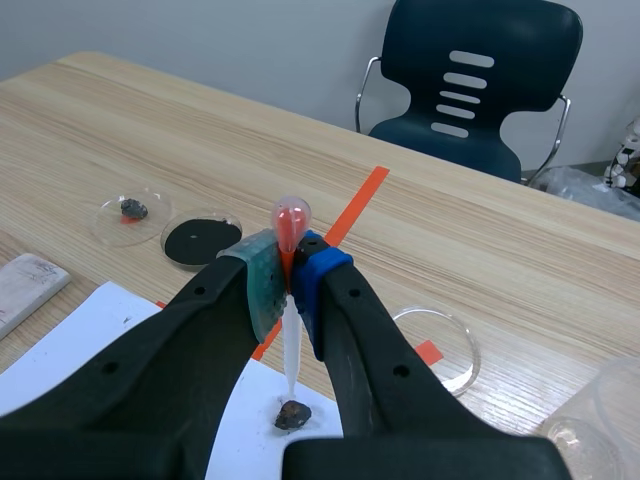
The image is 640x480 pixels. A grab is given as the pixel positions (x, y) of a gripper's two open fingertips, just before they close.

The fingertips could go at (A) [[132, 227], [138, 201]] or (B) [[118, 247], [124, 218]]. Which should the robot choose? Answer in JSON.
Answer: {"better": "A", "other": "finger_hits_object"}

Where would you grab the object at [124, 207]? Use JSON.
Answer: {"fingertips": [[129, 229], [141, 199]]}

